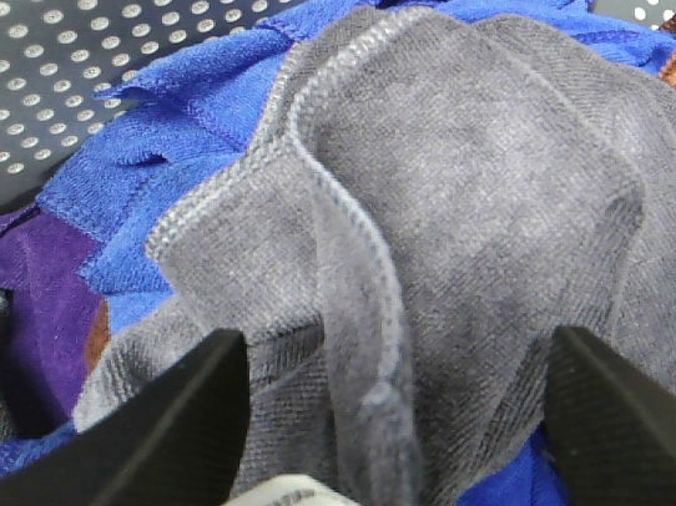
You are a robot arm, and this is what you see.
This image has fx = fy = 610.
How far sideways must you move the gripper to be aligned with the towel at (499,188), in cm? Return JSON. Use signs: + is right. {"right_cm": 2.5}
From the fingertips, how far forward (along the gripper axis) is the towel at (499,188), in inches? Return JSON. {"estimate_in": 1.5}
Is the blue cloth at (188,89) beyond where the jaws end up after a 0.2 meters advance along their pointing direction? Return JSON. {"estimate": false}
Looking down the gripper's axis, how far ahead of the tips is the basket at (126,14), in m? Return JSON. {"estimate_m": 0.101}
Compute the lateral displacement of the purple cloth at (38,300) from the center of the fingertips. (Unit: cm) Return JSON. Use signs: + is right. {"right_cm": -12.7}
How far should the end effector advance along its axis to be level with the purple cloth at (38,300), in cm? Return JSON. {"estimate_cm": 9.6}
